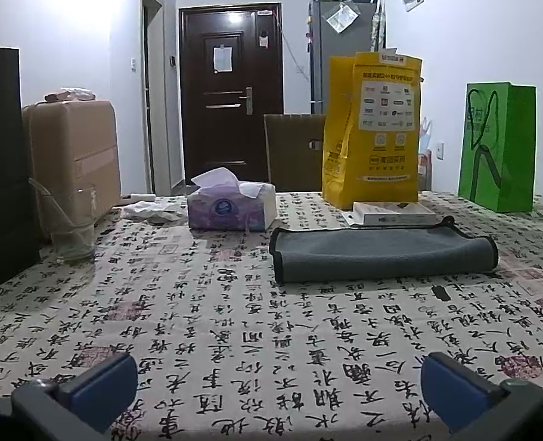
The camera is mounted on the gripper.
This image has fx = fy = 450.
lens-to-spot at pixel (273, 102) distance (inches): 196
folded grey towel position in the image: (380, 256)
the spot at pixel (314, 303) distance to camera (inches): 18
